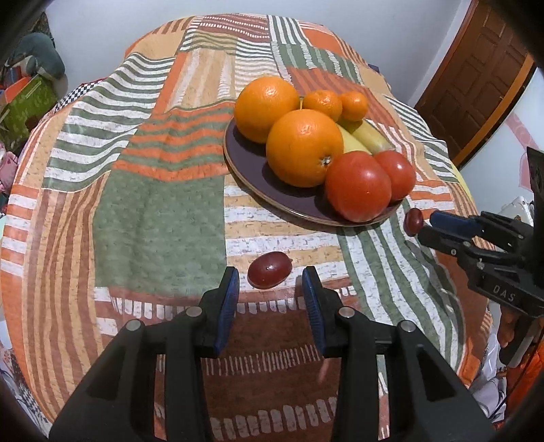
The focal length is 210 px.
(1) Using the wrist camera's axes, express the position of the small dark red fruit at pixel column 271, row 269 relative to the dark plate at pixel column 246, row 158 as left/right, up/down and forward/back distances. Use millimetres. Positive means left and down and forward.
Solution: [-22, 83, -52]
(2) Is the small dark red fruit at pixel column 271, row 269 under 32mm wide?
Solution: yes
